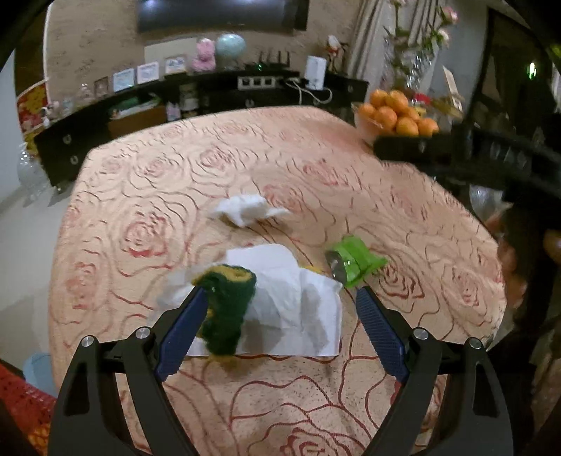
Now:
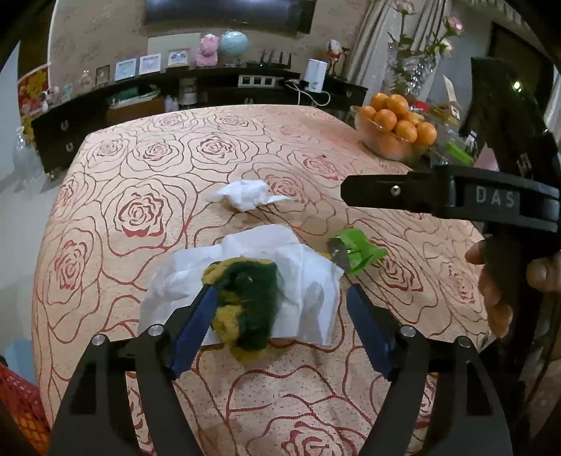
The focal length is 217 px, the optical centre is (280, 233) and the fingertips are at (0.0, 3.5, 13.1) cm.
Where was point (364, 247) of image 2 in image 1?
[361, 259]
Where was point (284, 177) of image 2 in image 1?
[283, 186]
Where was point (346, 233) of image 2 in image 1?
[344, 243]
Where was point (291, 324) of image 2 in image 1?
[289, 338]
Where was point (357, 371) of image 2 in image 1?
[353, 381]
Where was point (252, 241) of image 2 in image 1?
[249, 256]
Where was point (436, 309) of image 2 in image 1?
[438, 315]
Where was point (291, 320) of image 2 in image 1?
[289, 333]
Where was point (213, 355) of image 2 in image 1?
[217, 367]
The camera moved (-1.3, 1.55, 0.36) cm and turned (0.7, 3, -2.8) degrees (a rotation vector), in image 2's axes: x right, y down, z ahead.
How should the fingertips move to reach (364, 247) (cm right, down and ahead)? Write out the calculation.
In image 1: (361, 259)
Lens distortion: small
With the camera's turn undone = (361, 259) rotated by (-0.7, -3, 2.8) degrees = (347, 265)
Parallax in y = 265 - 247 = 18 px
Pixels from centre = 265 - 233 = 32 px
Depth = (focal length * move down - pixels from centre * move ahead) / parallax = (217 * 1.55 - 32 * 0.36) / 18 = (336.35 - 11.52) / 18 = 324.83 / 18 = 18.0 cm
Right of the camera ~ 7.3 cm
Down from the camera ~ 1.3 cm
From the fingertips = (right, down, depth) - fingertips = (7.3, 1.3, 18.0) - (0.0, 3.5, 13.1) = (7.3, -2.2, 4.9) cm
Would closing now pinch that exact spot? no
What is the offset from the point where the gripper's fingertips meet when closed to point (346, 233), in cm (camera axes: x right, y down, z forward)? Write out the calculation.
In image 1: (344, 243)
Lens distortion: small
With the camera's turn undone = (344, 243) rotated by (-0.7, -3, 2.8) degrees = (331, 248)
Parallax in x = 331 - 346 = -15 px
Pixels from centre = 331 - 280 = 51 px
Depth = (focal length * move right - pixels from centre * move ahead) / parallax = (217 * (-1.3) - 51 * 0.36) / (-15) = (-282.1 - 18.36) / (-15) = -300.46 / (-15) = 20.0 cm
Right of the camera ~ 6.3 cm
Down from the camera ~ 0.0 cm
From the fingertips = (right, down, depth) - fingertips = (6.3, 0.0, 20.0) - (0.0, 3.5, 13.1) = (6.3, -3.5, 6.9) cm
Would closing now pinch that exact spot? no
